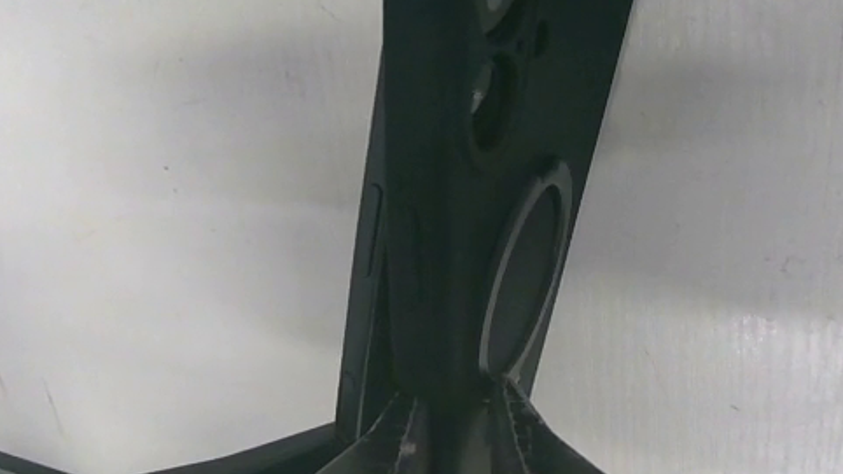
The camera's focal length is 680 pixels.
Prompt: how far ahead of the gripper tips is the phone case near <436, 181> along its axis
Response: 8mm

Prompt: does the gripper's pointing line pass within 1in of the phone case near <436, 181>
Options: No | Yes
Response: No

